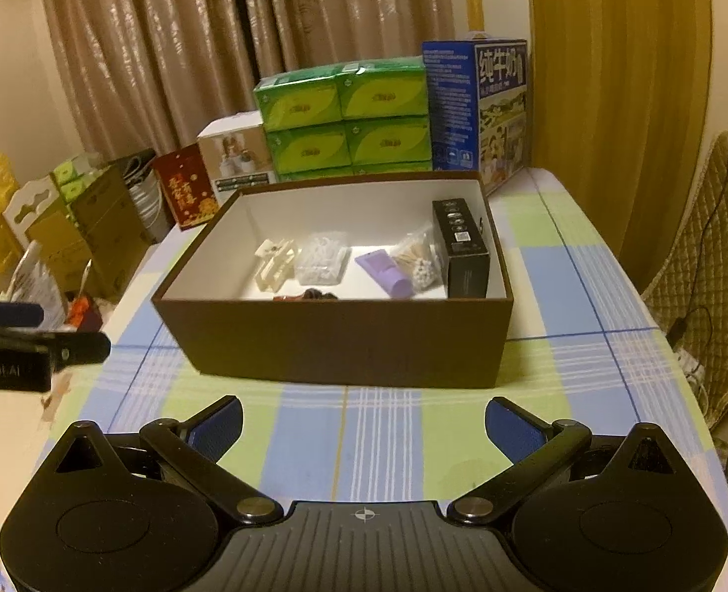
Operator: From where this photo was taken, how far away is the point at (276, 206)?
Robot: 52.1 cm.
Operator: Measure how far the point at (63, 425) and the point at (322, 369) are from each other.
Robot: 38.1 cm.
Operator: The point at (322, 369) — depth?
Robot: 36.1 cm.
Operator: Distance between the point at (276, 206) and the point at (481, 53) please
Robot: 38.6 cm.
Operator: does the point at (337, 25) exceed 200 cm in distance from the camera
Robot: No.
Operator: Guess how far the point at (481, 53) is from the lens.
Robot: 44.6 cm.
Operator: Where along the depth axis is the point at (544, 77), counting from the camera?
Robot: 56.9 cm.
